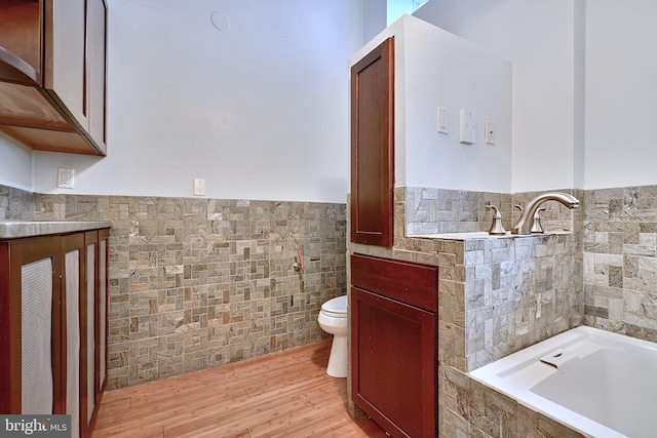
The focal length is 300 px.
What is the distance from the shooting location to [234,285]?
2260mm

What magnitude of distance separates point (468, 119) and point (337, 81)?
1.54m

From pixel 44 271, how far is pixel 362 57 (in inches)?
63.8

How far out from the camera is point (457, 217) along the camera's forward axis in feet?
5.30

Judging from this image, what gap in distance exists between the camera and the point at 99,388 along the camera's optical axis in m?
1.61

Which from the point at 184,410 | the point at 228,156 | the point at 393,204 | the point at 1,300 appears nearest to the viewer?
the point at 1,300

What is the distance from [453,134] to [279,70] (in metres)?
1.58

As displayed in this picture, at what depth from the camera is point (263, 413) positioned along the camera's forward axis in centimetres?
171

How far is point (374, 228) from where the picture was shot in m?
1.56

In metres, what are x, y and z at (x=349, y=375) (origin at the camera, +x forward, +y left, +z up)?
(1.72, -0.12, -0.89)

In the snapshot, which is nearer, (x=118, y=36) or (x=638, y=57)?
(x=638, y=57)

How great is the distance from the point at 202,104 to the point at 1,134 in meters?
1.08

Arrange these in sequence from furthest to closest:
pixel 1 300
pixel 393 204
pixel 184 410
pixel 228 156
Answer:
1. pixel 228 156
2. pixel 184 410
3. pixel 393 204
4. pixel 1 300

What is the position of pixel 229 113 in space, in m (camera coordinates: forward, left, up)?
(2.27, 0.74, 0.79)

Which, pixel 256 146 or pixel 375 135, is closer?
pixel 375 135

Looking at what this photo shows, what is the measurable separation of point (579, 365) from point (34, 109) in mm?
2484

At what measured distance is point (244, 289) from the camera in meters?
2.30

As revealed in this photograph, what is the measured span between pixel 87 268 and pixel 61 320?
41 centimetres

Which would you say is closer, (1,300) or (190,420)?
(1,300)

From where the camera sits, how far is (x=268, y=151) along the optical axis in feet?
7.95

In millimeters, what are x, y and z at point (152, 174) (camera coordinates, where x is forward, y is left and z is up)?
(2012, 1164, 292)

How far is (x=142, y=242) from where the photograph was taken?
197 cm

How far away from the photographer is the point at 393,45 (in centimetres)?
146
